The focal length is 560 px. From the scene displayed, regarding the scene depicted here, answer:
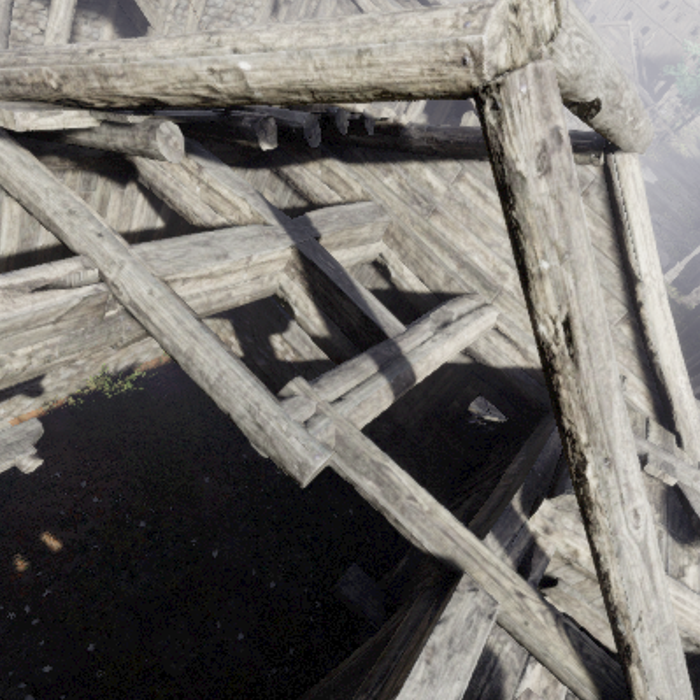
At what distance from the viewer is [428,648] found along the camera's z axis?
3602 millimetres

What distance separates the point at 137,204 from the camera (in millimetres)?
8480

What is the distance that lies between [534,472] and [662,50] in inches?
3034

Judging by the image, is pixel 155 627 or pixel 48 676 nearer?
pixel 48 676

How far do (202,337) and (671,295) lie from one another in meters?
34.7

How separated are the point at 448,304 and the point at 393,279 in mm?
1554

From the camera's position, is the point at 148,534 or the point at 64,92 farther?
the point at 148,534

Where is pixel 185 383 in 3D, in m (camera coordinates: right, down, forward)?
(-3.40, 0.78, 11.90)

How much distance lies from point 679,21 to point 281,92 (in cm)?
7864

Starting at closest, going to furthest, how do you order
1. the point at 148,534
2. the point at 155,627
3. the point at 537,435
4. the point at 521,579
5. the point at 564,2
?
1. the point at 564,2
2. the point at 521,579
3. the point at 537,435
4. the point at 155,627
5. the point at 148,534

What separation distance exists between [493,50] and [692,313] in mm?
31908

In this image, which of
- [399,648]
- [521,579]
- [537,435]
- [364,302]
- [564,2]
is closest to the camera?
[564,2]

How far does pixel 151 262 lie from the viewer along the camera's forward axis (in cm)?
515

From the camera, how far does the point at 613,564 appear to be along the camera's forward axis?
3468mm

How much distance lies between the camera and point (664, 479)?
20.9 ft

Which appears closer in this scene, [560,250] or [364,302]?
[560,250]

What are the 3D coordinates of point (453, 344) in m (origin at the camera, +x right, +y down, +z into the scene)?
(1.28, -0.02, 6.89)

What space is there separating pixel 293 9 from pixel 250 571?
65.6ft

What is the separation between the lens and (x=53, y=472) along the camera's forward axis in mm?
9218

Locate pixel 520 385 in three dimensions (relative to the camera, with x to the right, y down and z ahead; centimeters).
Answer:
(255, 56, 827)

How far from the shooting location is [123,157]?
7.44m

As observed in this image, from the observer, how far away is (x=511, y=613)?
433cm

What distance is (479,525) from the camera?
5.39 metres
